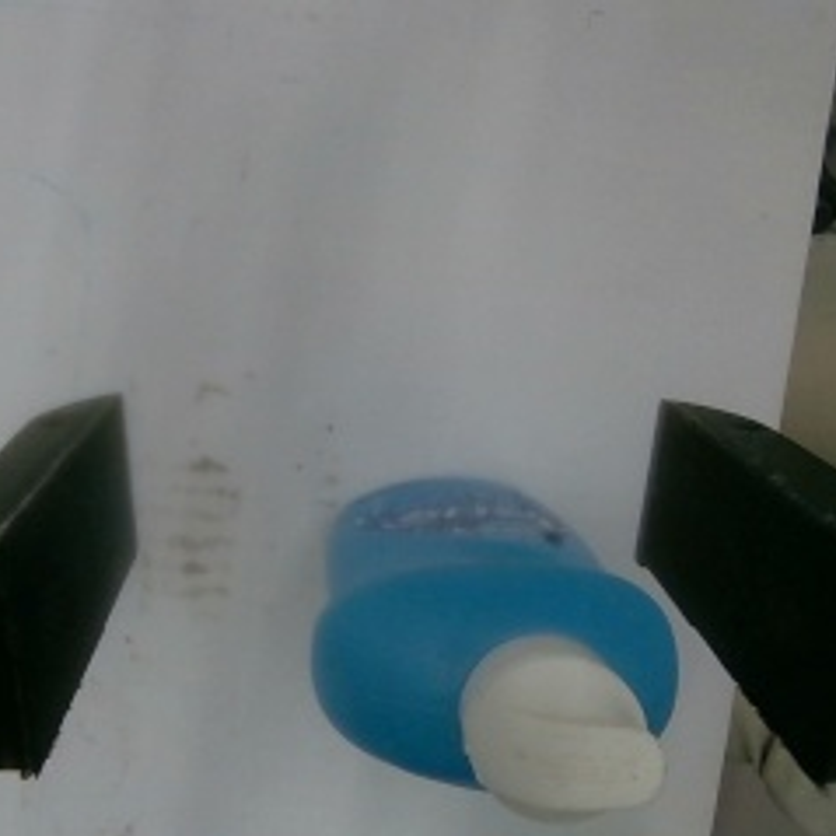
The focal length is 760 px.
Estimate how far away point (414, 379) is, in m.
0.325
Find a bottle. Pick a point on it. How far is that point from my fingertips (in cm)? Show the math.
Where the fingertips would meet: at (376, 470), depth ≈ 11.4 cm
Bottle: at (477, 606), depth ≈ 16.3 cm
Forward = object depth - fingertip depth = 16.3 - 11.4 = 4.9 cm
Right of the fingertips ≈ 2.6 cm
Down from the fingertips ≈ 3.2 cm
Straight-line distance = √(forward² + right² + down²) = √(4.9² + 2.6² + 3.2²) = 6.4 cm
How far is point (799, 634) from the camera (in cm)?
7.7
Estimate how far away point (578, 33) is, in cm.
31.4
